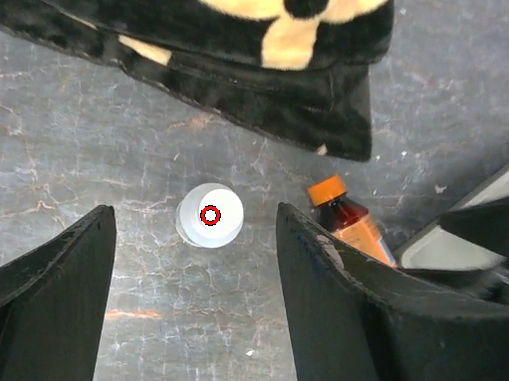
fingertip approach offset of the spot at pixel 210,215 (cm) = 6.6
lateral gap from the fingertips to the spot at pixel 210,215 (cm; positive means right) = +0.9
